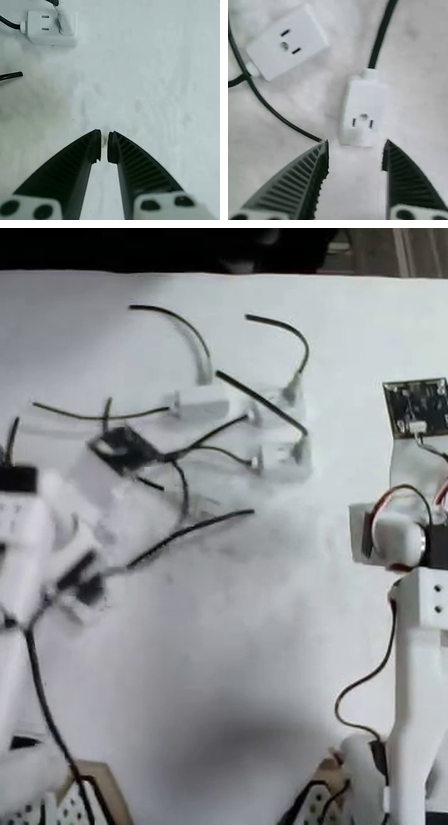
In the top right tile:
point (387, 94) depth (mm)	141
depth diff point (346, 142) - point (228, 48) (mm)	24
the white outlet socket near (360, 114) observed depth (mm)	147
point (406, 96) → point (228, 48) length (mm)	120
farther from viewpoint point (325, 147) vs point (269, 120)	point (269, 120)
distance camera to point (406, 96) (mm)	141
